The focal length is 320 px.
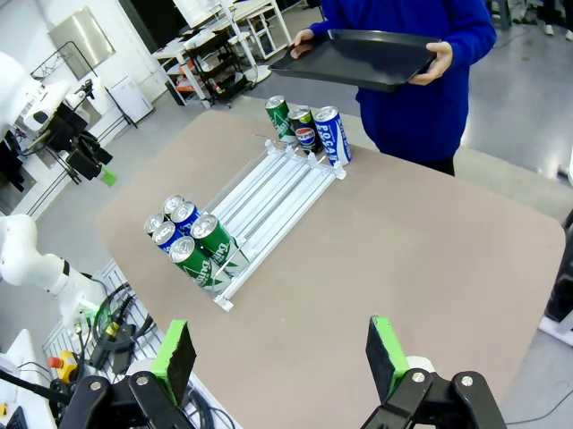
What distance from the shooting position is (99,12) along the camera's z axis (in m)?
3.018

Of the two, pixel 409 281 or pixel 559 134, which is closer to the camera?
pixel 409 281

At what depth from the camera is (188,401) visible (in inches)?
25.19

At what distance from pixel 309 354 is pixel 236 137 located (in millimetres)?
680

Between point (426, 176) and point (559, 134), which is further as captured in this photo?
point (559, 134)

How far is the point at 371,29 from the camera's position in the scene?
0.676 meters

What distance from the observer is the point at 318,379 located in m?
0.454

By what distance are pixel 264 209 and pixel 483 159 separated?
5.093 feet

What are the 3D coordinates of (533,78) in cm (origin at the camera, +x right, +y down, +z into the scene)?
(198.5, -116.6, 189.1)

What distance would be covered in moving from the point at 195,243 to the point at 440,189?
46.3cm

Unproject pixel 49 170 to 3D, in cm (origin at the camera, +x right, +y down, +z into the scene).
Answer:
(-312.1, -68.7, 343.4)

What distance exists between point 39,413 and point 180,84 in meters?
3.354

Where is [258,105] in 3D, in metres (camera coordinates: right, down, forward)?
(-0.266, -1.078, 2.869)

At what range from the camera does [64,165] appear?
3532 mm

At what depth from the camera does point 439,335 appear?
0.427 metres

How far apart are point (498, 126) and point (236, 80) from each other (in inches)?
96.85

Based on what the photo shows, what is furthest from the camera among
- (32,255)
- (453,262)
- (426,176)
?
(32,255)

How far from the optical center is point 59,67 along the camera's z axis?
298.6 cm

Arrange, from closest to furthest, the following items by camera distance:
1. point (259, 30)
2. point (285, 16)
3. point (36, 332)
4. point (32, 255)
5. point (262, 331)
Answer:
1. point (262, 331)
2. point (32, 255)
3. point (36, 332)
4. point (259, 30)
5. point (285, 16)

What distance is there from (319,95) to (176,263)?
245.6 centimetres

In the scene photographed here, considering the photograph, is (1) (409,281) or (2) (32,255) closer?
(1) (409,281)

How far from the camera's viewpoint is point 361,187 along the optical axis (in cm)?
65.3

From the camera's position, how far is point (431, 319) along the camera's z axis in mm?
447
